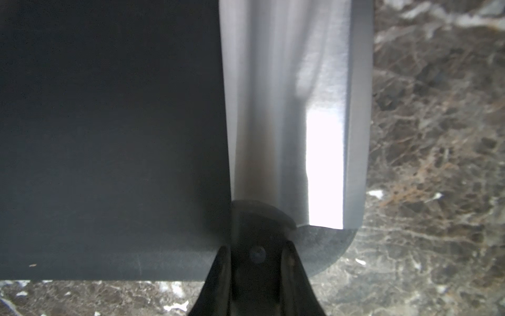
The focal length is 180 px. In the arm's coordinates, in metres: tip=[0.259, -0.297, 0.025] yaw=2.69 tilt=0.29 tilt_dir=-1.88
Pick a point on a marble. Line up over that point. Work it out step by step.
Marble: pixel (421, 262)
Where the gripper would land: (249, 254)
Gap right in the image: about 0.101 m
Gap up in the image: about -0.011 m
Image right, in the arm's axes = (cos(yaw), sin(yaw)) = (cos(2.69), sin(2.69)) = (-0.900, 0.436)
Image up, in the arm's axes = (-sin(yaw), cos(yaw)) = (-0.436, -0.900)
Move = gap right * image right + gap up * image up = 0.101 * (-0.900, 0.436) + (-0.011) * (-0.436, -0.900) = (-0.086, 0.054) m
New position = tip + move = (0.259, -0.297) + (-0.086, 0.054) = (0.173, -0.243) m
Distance to move = sqrt((-0.086)^2 + 0.054^2) = 0.102 m
Lined up before moving (within 0.02 m)? 0.102 >= 0.02, so no
